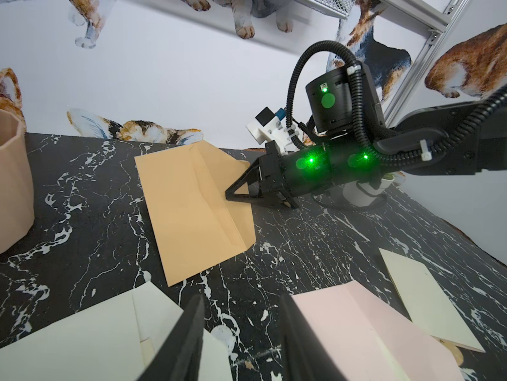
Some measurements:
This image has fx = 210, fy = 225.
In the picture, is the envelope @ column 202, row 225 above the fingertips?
yes
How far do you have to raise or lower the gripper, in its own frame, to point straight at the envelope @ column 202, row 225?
10.3 cm down
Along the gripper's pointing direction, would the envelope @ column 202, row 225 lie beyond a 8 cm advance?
yes
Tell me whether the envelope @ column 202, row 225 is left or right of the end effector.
left
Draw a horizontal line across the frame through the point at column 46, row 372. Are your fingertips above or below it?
above
